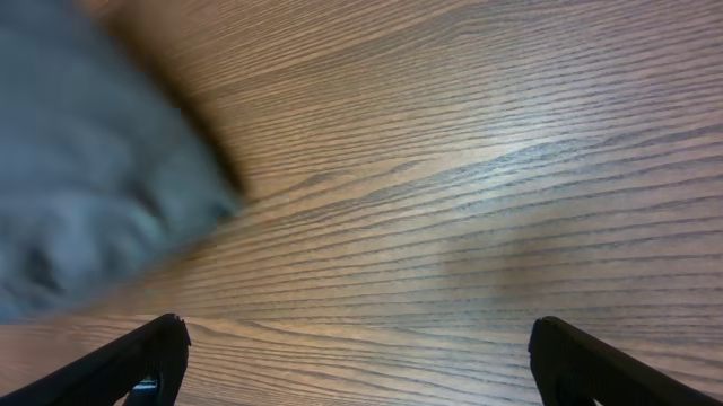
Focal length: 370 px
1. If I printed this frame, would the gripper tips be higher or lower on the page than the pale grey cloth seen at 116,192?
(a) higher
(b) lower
(b)
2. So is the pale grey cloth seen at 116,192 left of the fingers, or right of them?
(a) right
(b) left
(b)
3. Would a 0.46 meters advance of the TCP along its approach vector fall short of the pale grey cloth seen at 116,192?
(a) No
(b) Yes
(a)
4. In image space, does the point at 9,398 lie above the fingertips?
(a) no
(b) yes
(a)
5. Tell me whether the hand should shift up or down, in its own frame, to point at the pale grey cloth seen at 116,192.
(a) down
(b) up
(a)
